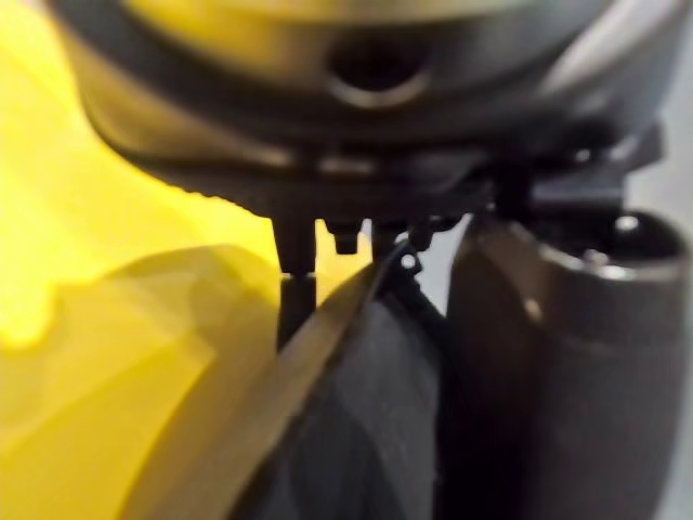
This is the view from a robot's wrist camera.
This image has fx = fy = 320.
The surface at (184,428) sits deeper in the scene than the surface at (430,83), by 2 inches.
The surface at (245,378) has a depth from the camera of 4 inches.
Measured from the camera, the surface at (401,490) is 2 inches away.
The surface at (94,225) sits 4 inches from the camera.
Taking depth into account, the surface at (94,225) and the surface at (430,83) are 5 inches apart.
As far as I can tell, the surface at (229,427) is 3 inches from the camera.
